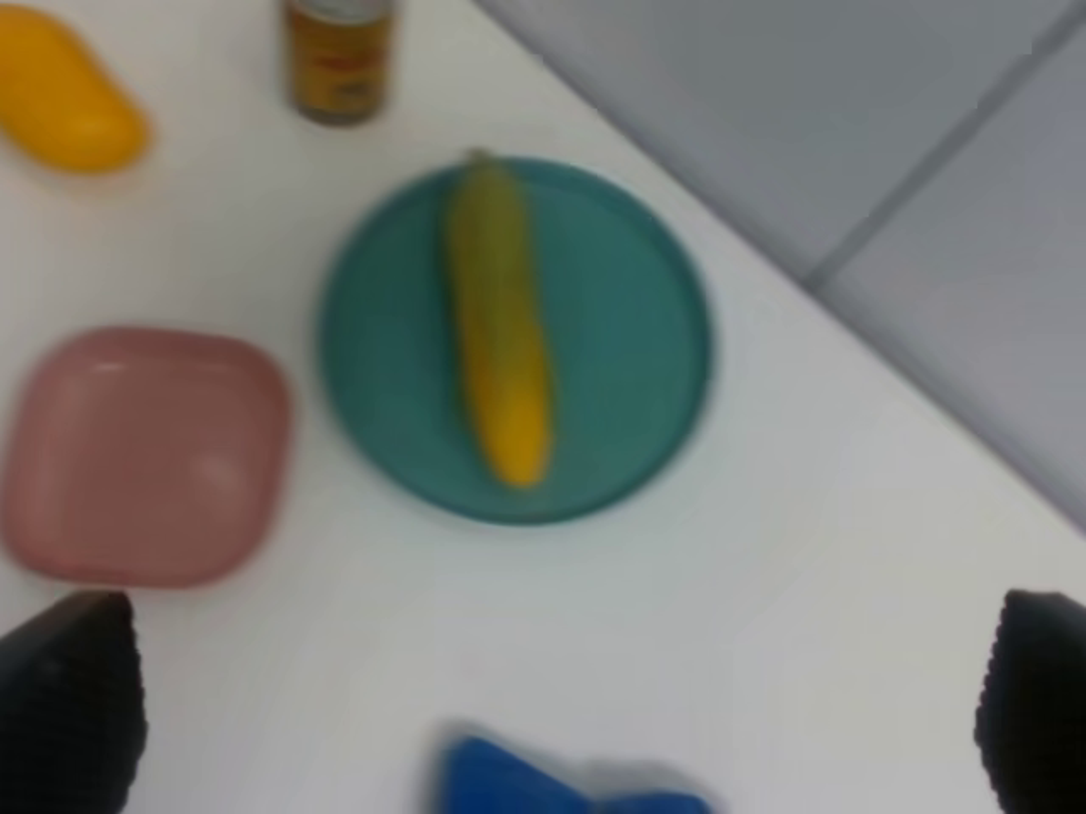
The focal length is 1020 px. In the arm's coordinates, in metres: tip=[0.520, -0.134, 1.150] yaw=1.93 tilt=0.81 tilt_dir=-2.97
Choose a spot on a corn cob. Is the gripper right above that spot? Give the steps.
Corn cob: pixel (496, 340)
Going straight down, the gripper lands at: (384, 811)
Gap right in the picture ≈ 0.043 m
Gap up in the picture ≈ 0.232 m
Picture right, in the arm's axes = (cos(yaw), sin(yaw)) = (cos(1.93), sin(1.93)) = (-0.352, 0.936)
Picture up, in the arm's axes = (-sin(yaw), cos(yaw)) = (-0.936, -0.352)
Move = gap right × picture right + gap up × picture up = 0.043 × (-0.352, 0.936) + 0.232 × (-0.936, -0.352) = (-0.232, -0.041) m
Goal = tip + move = (0.520, -0.134) + (-0.232, -0.041) = (0.288, -0.175) m
Distance to move = √((-0.232)² + (-0.041)²) = 0.236 m
Lined up (within 0.02 m)? 0.236 ≥ 0.02, so no
